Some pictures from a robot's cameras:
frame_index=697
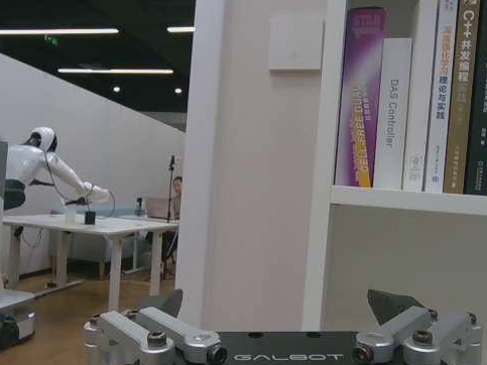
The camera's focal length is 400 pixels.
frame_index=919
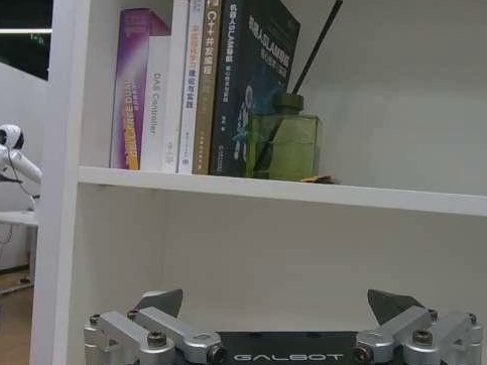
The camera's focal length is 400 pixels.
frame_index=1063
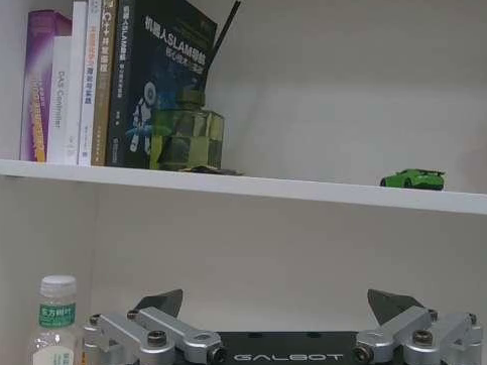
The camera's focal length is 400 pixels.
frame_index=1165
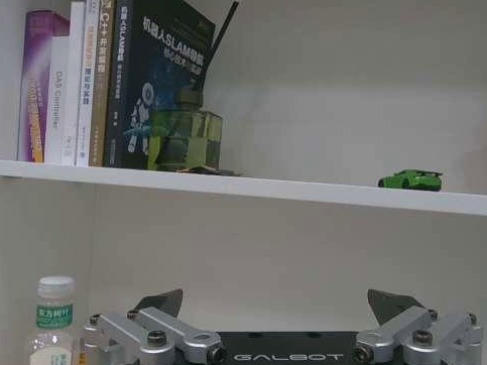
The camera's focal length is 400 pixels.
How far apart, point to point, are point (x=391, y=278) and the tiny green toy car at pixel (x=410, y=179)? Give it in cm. 23 centimeters
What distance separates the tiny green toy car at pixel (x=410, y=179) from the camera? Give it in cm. 40 centimeters
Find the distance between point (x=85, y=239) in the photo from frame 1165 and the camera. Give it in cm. 68 centimeters
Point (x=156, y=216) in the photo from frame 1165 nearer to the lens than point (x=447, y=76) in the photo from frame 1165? no
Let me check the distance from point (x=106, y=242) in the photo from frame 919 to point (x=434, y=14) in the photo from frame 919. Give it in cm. 56 centimeters
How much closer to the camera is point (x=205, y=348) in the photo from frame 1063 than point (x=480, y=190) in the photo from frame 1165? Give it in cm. 43 centimeters
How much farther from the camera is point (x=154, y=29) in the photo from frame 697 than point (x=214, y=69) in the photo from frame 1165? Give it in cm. 524 centimeters
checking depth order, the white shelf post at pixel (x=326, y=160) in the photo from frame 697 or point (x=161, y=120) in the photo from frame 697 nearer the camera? the white shelf post at pixel (x=326, y=160) in the photo from frame 697
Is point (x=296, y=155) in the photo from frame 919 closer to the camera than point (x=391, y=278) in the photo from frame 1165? yes
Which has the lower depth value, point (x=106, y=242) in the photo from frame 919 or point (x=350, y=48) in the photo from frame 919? point (x=106, y=242) in the photo from frame 919
